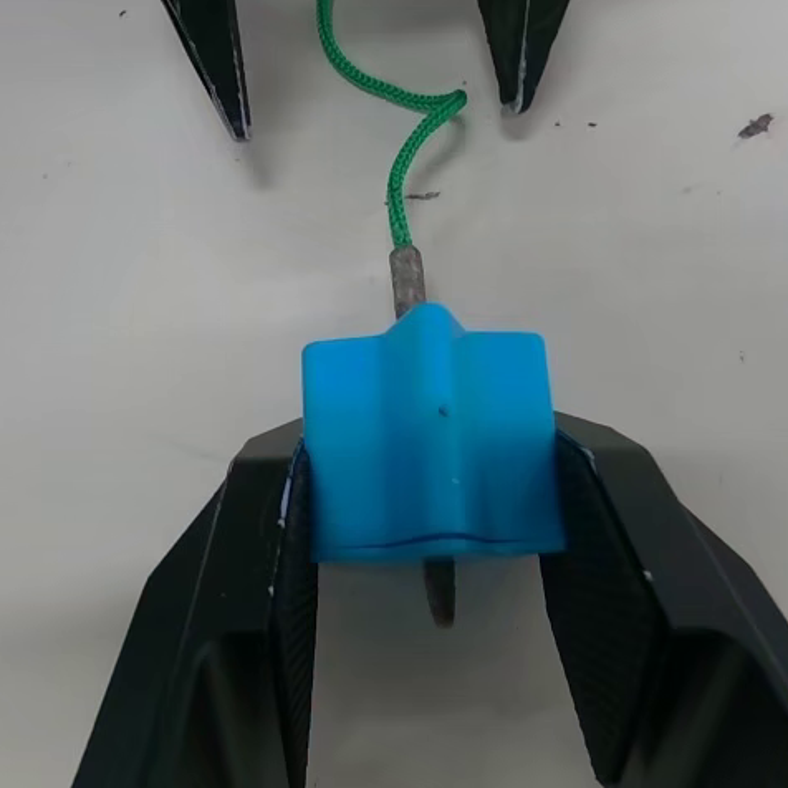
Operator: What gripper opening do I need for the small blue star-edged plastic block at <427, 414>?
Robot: The small blue star-edged plastic block at <427, 414> is approximately 1.2 inches in width.
